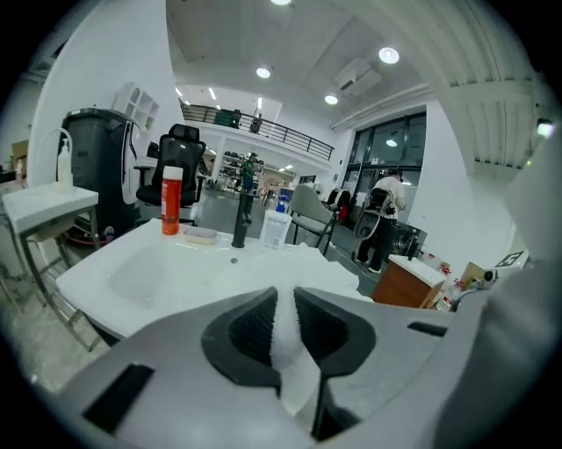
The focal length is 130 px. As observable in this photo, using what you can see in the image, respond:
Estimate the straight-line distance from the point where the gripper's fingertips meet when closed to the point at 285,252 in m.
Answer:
0.375

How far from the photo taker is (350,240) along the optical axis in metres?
3.114

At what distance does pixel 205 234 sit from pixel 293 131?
22.106 ft

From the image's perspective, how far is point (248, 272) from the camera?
0.328 meters

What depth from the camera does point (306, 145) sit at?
233.18 inches

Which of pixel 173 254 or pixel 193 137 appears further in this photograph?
pixel 193 137

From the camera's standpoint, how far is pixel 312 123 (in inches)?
221.59

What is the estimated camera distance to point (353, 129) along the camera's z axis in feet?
15.942

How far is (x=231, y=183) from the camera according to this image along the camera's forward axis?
5.595 metres

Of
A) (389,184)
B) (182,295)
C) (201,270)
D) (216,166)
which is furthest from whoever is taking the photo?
(216,166)

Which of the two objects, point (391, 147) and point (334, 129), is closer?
point (391, 147)

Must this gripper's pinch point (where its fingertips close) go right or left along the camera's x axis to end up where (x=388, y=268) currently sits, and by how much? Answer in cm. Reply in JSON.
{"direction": "right", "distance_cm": 84.5}

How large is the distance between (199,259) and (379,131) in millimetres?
6506

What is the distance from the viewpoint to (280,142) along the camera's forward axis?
17.877 ft

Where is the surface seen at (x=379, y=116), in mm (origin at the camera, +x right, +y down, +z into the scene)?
(3544, -3887, 3396)

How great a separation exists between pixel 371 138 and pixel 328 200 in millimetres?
3194

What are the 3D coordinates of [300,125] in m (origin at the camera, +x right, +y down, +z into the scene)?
(0.874, -4.699, 5.583)

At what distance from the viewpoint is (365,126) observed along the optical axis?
4.347 meters

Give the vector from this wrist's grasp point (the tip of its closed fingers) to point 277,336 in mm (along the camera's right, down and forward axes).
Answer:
(-17, 132, 65)

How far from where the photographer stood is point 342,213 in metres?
4.877

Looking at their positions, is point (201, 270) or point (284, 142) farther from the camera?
point (284, 142)

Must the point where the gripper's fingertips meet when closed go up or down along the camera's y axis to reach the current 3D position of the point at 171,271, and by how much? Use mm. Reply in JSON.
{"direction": "down", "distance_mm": 60}

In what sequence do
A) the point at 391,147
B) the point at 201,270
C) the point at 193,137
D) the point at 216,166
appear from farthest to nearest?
the point at 216,166
the point at 391,147
the point at 193,137
the point at 201,270

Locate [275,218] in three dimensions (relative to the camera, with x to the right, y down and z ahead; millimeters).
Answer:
(-24, -11, 429)

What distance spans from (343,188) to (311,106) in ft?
13.700

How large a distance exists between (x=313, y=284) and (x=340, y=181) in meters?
6.120

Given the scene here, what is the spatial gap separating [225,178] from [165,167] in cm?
588.5
